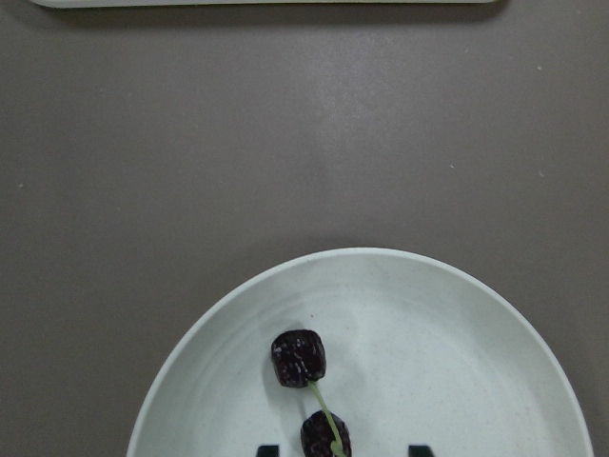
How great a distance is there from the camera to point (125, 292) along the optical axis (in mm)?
214

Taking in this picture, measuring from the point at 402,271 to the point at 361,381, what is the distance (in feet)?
0.186

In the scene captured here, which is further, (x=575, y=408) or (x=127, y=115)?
(x=127, y=115)

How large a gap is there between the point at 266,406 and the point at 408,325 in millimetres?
79

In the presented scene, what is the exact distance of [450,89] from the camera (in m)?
0.258

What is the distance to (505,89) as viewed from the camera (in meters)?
0.262

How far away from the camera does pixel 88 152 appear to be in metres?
0.228

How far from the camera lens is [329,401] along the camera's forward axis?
0.685 feet

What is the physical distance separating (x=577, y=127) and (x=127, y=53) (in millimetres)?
262

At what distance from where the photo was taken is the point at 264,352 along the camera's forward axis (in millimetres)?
209

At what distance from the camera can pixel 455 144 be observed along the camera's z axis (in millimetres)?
250

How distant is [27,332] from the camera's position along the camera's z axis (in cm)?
20.6

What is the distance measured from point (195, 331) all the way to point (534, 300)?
0.175 metres

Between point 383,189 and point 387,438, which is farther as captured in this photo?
point 383,189

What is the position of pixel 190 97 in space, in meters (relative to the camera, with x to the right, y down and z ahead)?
(-0.063, -0.071, 0.240)

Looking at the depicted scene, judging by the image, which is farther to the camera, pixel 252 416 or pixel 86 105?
pixel 86 105

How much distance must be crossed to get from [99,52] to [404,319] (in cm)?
21.6

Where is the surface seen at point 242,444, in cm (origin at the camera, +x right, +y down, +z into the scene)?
(-2.9, 9.9, 20.0)

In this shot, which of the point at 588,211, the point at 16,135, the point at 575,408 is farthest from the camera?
the point at 588,211

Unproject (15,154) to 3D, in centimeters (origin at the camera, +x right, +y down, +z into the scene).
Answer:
(-14.8, -3.7, 22.4)

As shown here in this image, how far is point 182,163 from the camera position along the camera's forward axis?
0.232 metres

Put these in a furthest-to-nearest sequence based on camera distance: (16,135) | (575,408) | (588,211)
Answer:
(588,211)
(16,135)
(575,408)

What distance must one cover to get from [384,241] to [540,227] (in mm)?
89
